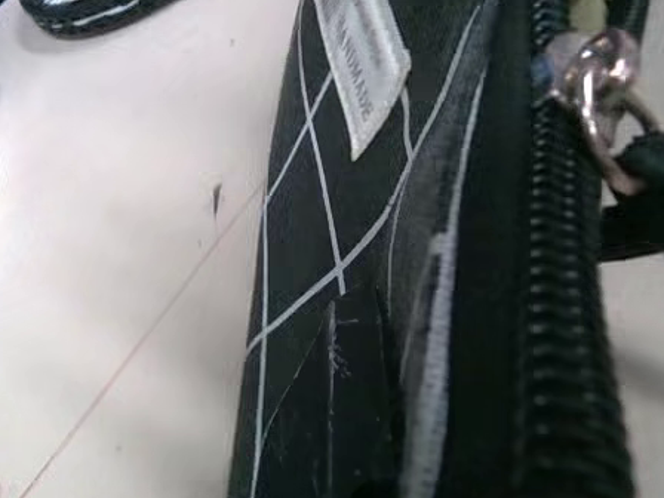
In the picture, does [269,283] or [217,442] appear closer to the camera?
[217,442]

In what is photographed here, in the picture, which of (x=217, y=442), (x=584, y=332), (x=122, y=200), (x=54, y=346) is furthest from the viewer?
(x=122, y=200)

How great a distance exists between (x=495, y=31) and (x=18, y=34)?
44.2 centimetres

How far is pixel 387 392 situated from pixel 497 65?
41 mm

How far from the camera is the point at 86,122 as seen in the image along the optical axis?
29.4 centimetres

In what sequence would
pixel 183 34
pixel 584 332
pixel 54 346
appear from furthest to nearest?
pixel 183 34 > pixel 54 346 > pixel 584 332

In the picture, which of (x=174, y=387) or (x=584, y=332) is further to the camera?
(x=174, y=387)

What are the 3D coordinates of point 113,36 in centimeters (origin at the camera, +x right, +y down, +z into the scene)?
(-12.5, -12.2, 33.8)

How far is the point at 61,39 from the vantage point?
374 millimetres

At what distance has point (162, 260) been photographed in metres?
0.205

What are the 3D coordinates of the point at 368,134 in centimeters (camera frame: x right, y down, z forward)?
(0.8, -2.5, 12.7)

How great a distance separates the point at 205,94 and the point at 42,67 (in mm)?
173

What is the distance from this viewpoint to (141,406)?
17.2 cm

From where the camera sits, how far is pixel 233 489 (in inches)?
5.55

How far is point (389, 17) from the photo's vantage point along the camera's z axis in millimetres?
122

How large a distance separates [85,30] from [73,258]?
18.0 centimetres

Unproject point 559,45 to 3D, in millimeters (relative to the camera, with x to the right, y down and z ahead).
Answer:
(26, -23, 67)

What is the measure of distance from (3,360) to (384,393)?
196 millimetres

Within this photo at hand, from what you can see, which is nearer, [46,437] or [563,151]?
[563,151]

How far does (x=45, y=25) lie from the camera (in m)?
0.372

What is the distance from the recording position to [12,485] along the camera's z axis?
17.8 cm

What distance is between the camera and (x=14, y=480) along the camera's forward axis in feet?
0.587

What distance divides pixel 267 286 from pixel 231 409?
0.126 feet
